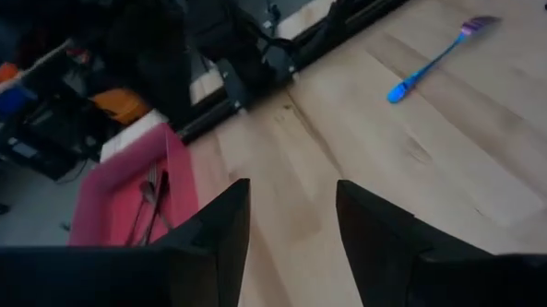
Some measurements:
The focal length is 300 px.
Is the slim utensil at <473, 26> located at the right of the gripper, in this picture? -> yep
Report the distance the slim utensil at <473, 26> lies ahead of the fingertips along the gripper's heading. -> around 31.4 cm
